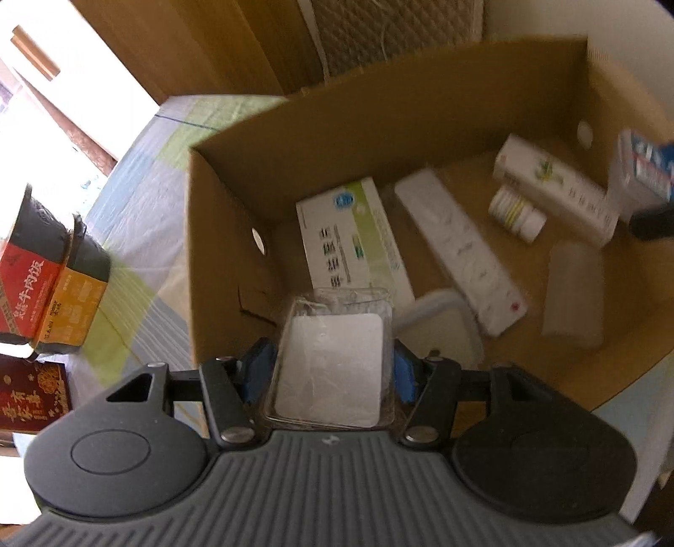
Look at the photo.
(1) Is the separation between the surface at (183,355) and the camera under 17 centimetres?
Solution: Nope
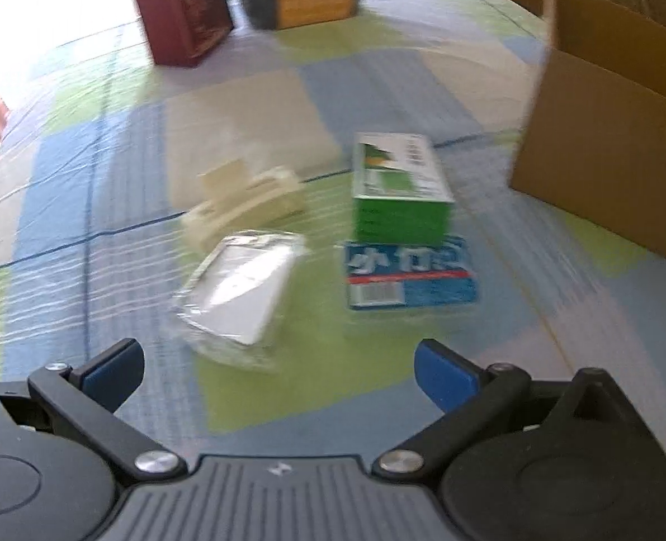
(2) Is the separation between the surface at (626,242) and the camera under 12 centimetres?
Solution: Nope
